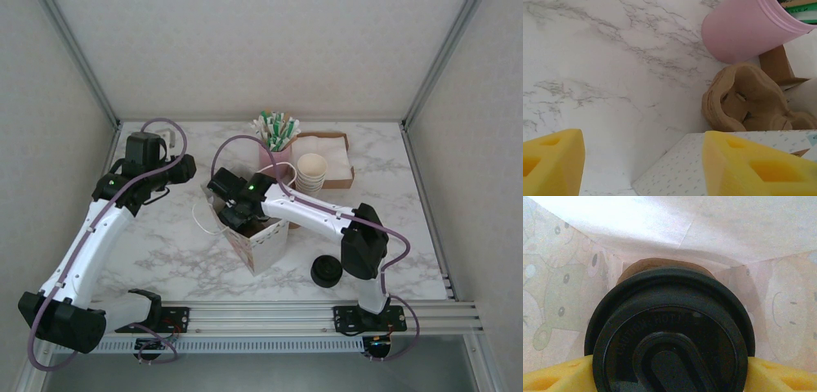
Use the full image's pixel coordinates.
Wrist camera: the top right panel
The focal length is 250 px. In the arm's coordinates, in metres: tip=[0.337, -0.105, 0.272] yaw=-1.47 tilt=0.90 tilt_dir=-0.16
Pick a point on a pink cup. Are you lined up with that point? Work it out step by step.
Pink cup: at (746, 29)
Spot straight below the gripper: (583, 152)
Error right in the picture ≈ 0.198 m
Error up in the picture ≈ 0.163 m
Picture right, in the arm's axes = (cos(yaw), sin(yaw)) = (cos(-1.47), sin(-1.47)) = (0.101, -0.995)
Picture up, in the arm's axes = (-sin(yaw), cos(yaw)) = (0.995, 0.101)
Move = error right · picture right + error up · picture up = 0.198 · (0.101, -0.995) + 0.163 · (0.995, 0.101) = (0.182, -0.181) m
New position = tip + move = (0.337, -0.105) + (0.182, -0.181) = (0.519, -0.286) m
Length of the move = √(0.182² + (-0.181)²) = 0.257 m
Lined up (within 0.02 m)? 0.257 ≥ 0.02, so no
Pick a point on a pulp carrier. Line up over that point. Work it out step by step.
Pulp carrier: at (746, 100)
Spot straight below the gripper: (583, 152)
Error right in the picture ≈ 0.234 m
Error up in the picture ≈ 0.078 m
Picture right, in the arm's axes = (cos(yaw), sin(yaw)) = (cos(-1.47), sin(-1.47)) = (0.101, -0.995)
Picture up, in the arm's axes = (-sin(yaw), cos(yaw)) = (0.995, 0.101)
Move = error right · picture right + error up · picture up = 0.234 · (0.101, -0.995) + 0.078 · (0.995, 0.101) = (0.101, -0.225) m
New position = tip + move = (0.337, -0.105) + (0.101, -0.225) = (0.438, -0.330) m
Length of the move = √(0.101² + (-0.225)²) = 0.247 m
Lined up to begin with (within 0.02 m)? 0.247 ≥ 0.02, so no
